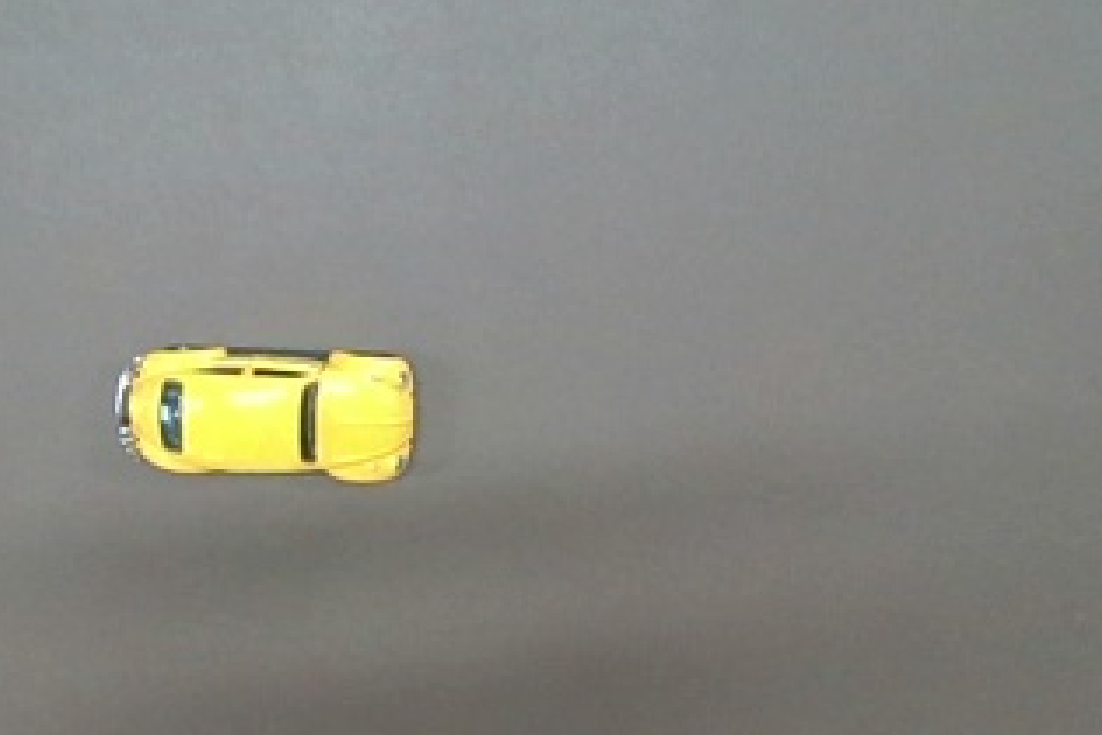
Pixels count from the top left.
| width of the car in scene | 0.046 m |
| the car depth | 0.482 m |
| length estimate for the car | 0.109 m |
